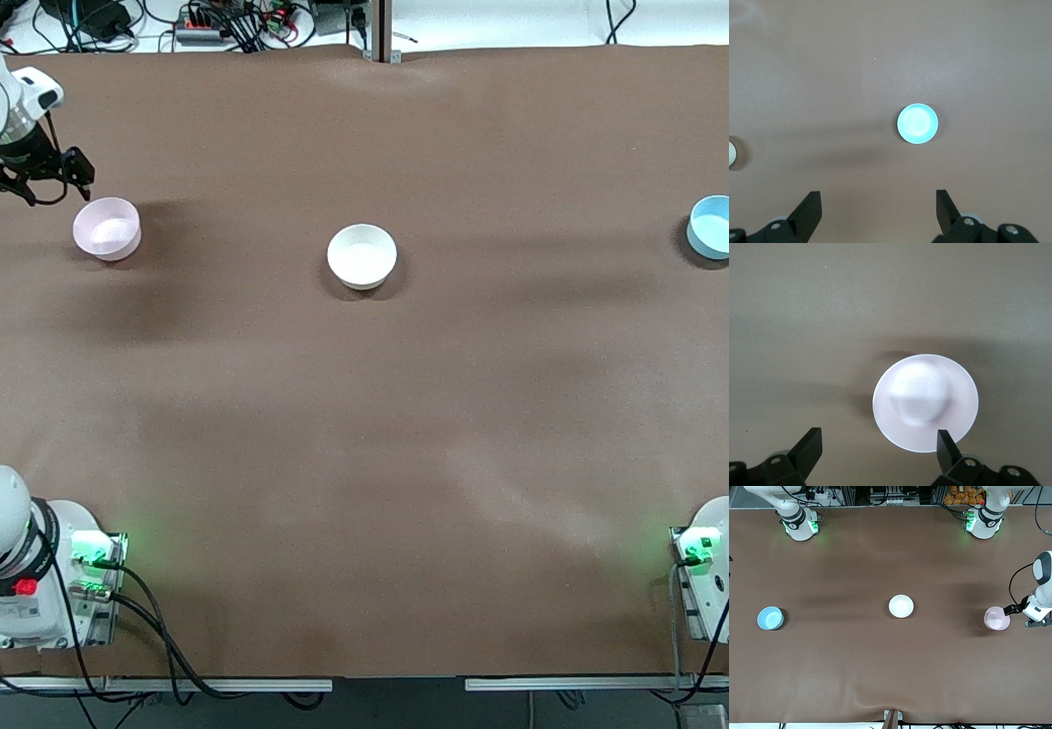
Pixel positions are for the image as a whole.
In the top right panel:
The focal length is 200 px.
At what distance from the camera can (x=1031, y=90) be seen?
1.948ft

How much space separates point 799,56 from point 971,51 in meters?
0.53

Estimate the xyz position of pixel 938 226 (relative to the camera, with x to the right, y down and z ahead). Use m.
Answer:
(0.159, 0.355, 0.665)

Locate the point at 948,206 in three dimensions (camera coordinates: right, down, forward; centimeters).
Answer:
(3.6, 5.3, 12.1)

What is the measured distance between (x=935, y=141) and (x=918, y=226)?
0.30 meters

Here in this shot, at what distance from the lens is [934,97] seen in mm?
605

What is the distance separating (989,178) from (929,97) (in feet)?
1.10

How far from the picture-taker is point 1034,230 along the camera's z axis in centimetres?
65.8

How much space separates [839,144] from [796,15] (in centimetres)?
41.1

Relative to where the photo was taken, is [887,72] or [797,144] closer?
[887,72]

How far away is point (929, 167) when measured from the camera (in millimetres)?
638

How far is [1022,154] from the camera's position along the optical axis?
0.62 m

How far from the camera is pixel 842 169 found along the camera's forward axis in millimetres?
646

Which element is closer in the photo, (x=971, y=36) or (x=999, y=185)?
(x=971, y=36)

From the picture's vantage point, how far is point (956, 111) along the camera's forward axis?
0.61 m

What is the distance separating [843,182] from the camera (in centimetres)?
65.1

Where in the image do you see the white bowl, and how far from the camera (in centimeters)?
(731,153), 61.2 centimeters

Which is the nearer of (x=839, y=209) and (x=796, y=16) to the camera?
(x=796, y=16)
